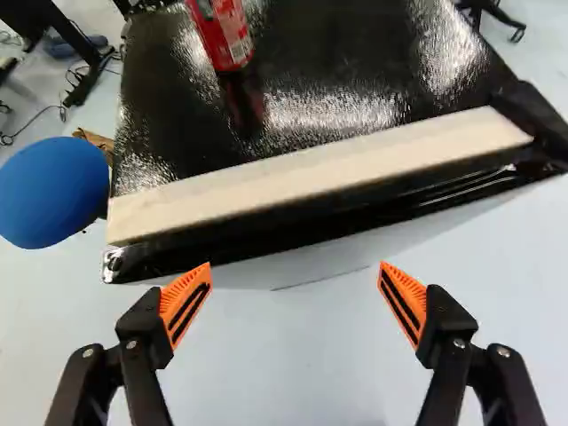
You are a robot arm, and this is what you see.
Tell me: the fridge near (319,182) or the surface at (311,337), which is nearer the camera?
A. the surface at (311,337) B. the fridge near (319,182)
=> B
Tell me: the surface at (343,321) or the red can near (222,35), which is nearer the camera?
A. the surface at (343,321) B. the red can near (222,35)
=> B
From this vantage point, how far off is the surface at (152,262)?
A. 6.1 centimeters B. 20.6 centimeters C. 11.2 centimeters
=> B
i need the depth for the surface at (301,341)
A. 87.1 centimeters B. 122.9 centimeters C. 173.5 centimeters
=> A
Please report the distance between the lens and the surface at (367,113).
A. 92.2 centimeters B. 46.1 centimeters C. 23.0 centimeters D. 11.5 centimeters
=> C
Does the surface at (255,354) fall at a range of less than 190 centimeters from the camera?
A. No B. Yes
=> B
